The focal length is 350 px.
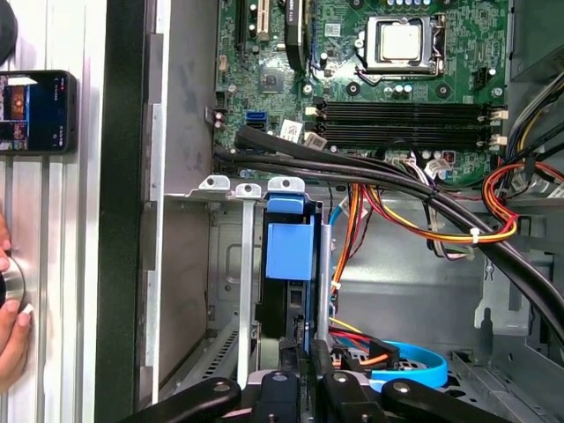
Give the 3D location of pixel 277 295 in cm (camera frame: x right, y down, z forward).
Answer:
(-0.2, 3.8, 16.7)

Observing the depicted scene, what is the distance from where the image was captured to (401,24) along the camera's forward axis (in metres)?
0.292

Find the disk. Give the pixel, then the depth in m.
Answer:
(286,292), 0.168 m

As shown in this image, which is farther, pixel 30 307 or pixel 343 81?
pixel 30 307

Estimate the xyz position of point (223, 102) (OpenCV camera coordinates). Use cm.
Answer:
(-5.1, -9.8, 30.2)

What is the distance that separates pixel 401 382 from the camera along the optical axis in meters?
0.103

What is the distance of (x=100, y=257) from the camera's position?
15.4 cm

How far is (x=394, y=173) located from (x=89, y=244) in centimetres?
29.3

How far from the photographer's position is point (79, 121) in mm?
339

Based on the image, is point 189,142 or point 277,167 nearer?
point 277,167

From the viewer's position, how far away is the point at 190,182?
10.36 inches

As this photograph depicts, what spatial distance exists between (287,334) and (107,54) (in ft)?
0.500

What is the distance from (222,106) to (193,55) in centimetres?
5.1

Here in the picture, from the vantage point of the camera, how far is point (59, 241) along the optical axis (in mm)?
345

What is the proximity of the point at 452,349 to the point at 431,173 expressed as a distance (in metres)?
0.161

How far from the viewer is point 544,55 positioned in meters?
0.255

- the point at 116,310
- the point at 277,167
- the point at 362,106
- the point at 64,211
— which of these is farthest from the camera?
the point at 64,211

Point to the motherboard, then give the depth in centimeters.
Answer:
[388, 71], 29.4 centimeters

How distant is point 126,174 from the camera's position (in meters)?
0.153
